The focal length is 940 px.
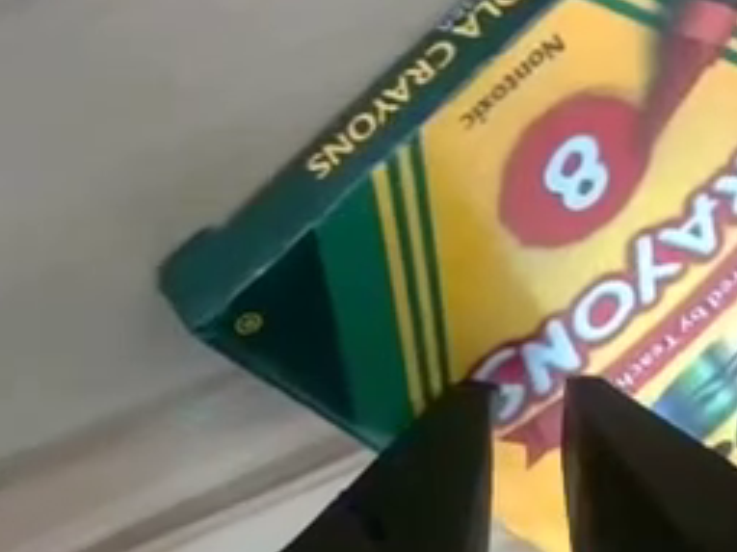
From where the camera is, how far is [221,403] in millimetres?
108

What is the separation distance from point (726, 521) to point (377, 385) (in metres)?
0.045

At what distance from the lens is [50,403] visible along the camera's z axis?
0.327 ft

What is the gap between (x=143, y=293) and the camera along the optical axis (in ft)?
0.315

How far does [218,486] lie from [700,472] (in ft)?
0.196

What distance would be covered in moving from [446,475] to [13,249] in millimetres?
44

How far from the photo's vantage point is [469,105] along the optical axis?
9.0cm

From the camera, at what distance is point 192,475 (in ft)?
0.371

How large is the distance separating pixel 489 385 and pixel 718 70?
44 mm

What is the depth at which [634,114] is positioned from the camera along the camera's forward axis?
0.322 feet

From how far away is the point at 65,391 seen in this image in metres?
0.099

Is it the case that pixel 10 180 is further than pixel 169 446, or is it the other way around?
pixel 169 446

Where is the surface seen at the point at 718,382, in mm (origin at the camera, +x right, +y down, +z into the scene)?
(51, 16, 135)

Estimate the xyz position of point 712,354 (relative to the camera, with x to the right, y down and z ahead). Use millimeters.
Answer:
(48, 11, 129)

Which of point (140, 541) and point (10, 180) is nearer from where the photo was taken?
point (10, 180)

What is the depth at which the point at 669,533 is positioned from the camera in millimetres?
74

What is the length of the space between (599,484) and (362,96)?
0.045 meters

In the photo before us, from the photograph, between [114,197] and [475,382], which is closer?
[114,197]

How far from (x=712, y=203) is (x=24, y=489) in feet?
0.277

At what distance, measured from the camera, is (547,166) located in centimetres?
9.8

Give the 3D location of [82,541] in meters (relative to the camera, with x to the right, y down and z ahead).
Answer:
(-0.033, 0.031, 0.113)
